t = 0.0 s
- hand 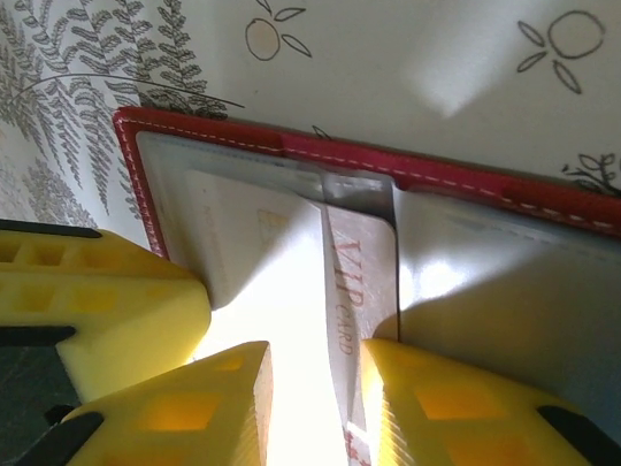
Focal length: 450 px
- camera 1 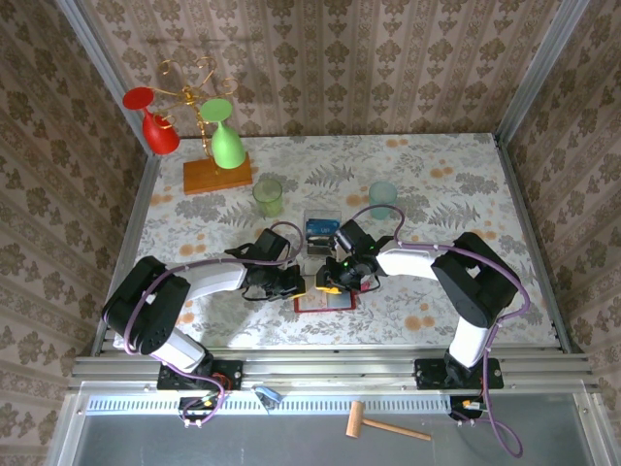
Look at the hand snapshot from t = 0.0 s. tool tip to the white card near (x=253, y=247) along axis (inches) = 0.7
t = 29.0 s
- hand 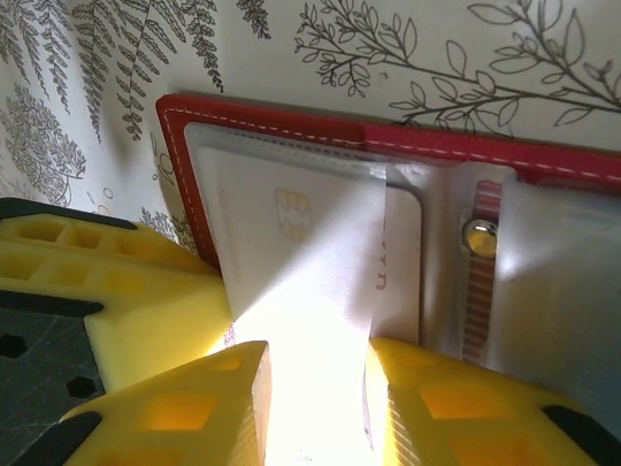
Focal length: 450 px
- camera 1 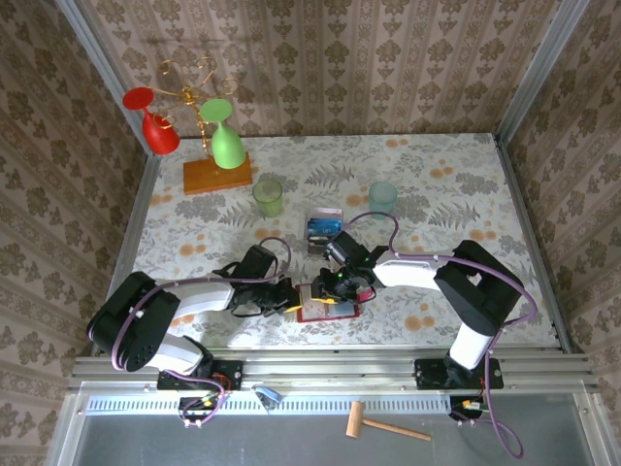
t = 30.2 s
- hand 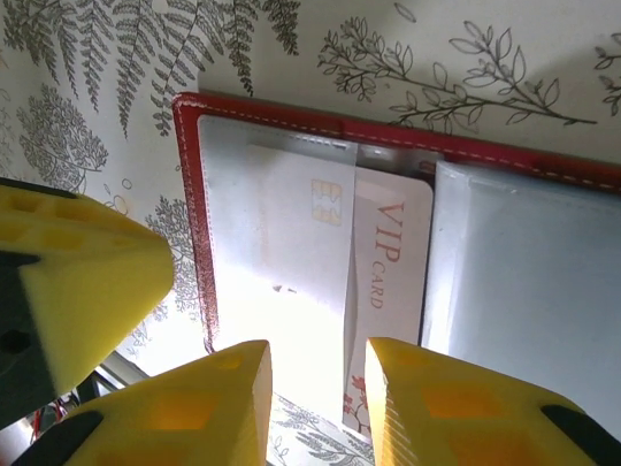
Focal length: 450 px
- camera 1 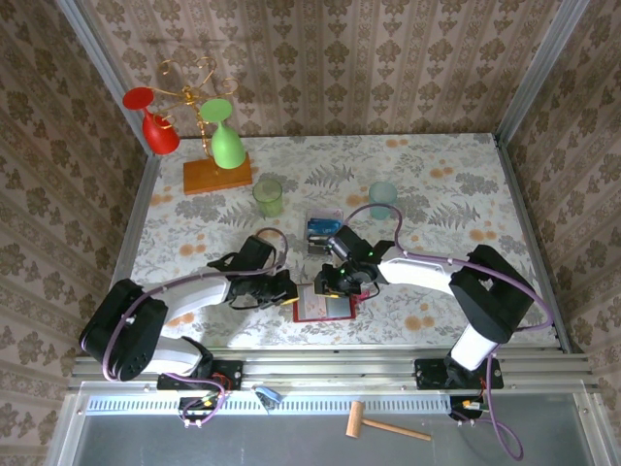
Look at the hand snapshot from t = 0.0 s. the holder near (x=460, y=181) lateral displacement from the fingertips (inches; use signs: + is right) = +0.8
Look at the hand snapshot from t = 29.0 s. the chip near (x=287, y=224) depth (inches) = 3.7
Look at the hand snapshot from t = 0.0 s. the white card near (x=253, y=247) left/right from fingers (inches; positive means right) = -0.6
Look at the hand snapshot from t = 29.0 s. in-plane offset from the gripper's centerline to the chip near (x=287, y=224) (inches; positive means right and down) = [-0.3, -1.0]
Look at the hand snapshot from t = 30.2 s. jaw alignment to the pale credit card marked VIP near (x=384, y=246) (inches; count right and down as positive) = [+0.6, -0.5]
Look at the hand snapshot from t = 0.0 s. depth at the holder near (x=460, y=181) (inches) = 2.7
